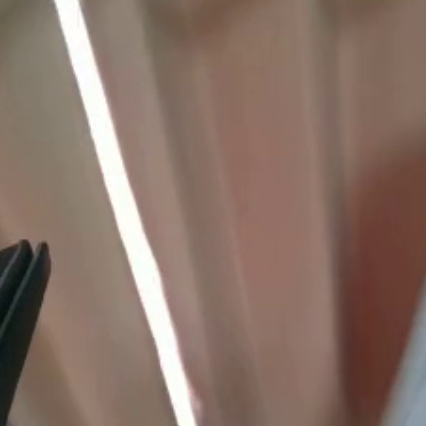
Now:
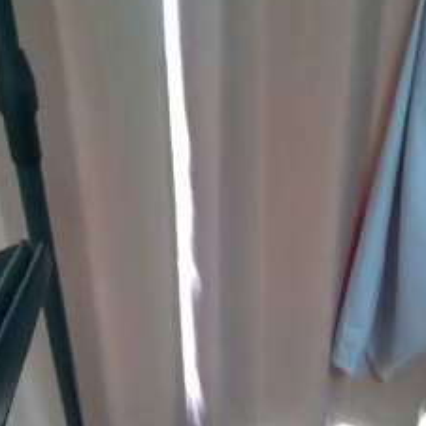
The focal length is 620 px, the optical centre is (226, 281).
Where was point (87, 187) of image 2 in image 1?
[50, 326]
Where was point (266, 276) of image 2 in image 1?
[263, 361]
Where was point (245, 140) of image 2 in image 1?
[214, 244]
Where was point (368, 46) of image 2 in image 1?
[331, 124]
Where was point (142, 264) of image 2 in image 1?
[128, 390]
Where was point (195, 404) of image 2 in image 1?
out of view
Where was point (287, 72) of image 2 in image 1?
[246, 166]
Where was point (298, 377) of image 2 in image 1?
out of view
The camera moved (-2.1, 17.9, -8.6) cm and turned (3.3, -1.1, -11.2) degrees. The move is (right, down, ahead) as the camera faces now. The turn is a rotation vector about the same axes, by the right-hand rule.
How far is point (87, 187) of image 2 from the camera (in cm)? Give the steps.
In image 1: (50, 326)
Lens distortion: small
Without the rotation = (50, 326) rotated by (-3.3, 1.1, 11.2) degrees = (53, 328)
Parallax in y = 328 - 187 = 141 px
Pixels from centre = 328 - 281 = 47 px
Depth = (focal length * move down - pixels from centre * move ahead) / parallax = (620 * 17.9 - 47 * (-8.6)) / 141 = (11098 - (-404.2)) / 141 = 11502.2 / 141 = 81.6 cm
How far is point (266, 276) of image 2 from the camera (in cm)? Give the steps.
In image 1: (263, 361)
Lens distortion: small
Without the rotation = (263, 361) rotated by (-3.3, 1.1, 11.2) degrees = (255, 404)
Parallax in y = 404 - 276 = 128 px
Pixels from centre = 404 - 281 = 123 px
Depth = (focal length * move down - pixels from centre * move ahead) / parallax = (620 * 17.9 - 123 * (-8.6)) / 128 = (11098 - (-1057.8)) / 128 = 12155.8 / 128 = 95.0 cm
